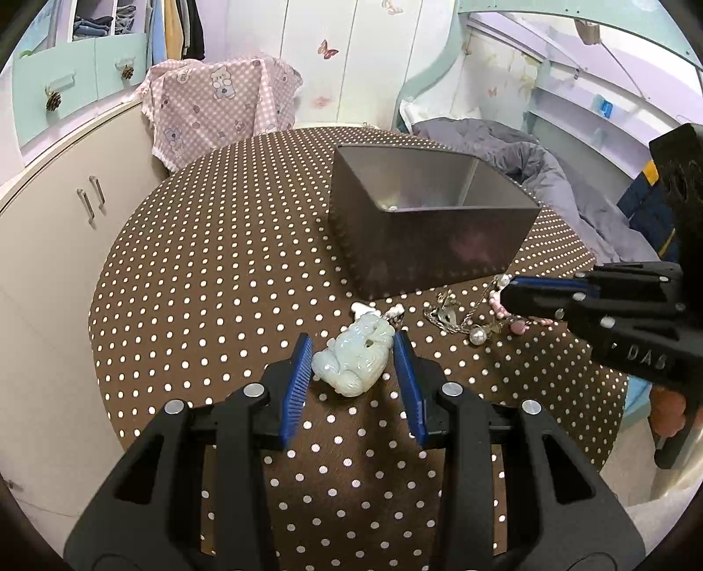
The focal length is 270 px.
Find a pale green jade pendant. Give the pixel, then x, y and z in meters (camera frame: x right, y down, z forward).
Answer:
[353,359], at (0.000, 0.038, 0.113)

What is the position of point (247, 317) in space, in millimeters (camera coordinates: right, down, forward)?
(-62, 27, 150)

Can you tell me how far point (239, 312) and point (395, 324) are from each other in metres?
0.093

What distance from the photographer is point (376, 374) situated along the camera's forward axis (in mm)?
114

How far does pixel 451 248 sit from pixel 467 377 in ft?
0.256

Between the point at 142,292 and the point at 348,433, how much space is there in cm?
16.1

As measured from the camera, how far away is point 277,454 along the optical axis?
3.92 inches

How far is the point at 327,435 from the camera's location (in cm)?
11.0

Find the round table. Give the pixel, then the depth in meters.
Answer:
(219, 263), 0.176 meters

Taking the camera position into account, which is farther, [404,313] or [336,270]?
[336,270]

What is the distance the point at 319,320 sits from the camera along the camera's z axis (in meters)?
0.156

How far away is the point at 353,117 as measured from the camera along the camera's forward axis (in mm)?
1520

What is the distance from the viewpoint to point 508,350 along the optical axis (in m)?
0.153

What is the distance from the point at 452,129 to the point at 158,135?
4.619 feet

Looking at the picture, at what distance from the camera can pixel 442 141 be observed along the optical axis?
1.239 m

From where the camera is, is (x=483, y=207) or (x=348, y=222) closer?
(x=483, y=207)

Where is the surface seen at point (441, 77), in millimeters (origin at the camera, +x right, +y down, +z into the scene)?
(573, -1265, 1371)

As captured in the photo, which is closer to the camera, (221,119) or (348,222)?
(348,222)

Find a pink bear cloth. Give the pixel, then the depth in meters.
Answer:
[219, 105], 0.739 meters

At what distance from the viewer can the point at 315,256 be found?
193 millimetres
